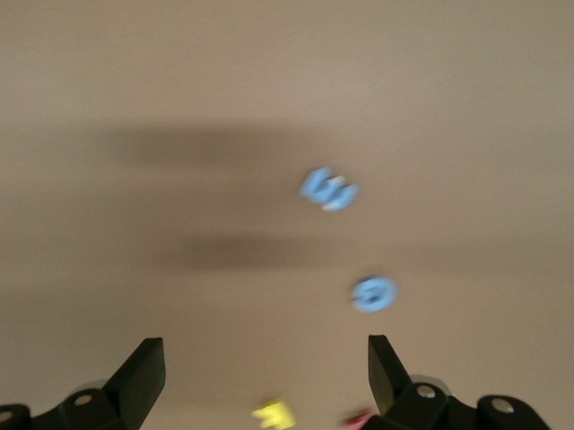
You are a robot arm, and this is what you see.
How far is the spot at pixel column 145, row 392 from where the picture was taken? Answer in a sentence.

In camera coordinates, the spot at pixel column 145, row 392 has a depth of 129 millimeters.

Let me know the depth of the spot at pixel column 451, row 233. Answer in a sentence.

The camera is separated from the spot at pixel column 451, row 233 by 300 millimeters.

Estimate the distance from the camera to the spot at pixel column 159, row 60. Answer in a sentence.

The estimated depth of the spot at pixel column 159, row 60 from the camera is 263 millimeters.

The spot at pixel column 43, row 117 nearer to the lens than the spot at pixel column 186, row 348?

Yes

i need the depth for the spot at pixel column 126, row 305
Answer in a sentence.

The photo places the spot at pixel column 126, row 305 at a depth of 319 millimeters.

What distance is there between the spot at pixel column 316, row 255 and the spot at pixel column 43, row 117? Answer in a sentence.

Measured point to point, the spot at pixel column 316, row 255 and the spot at pixel column 43, row 117 are 249 millimeters apart.

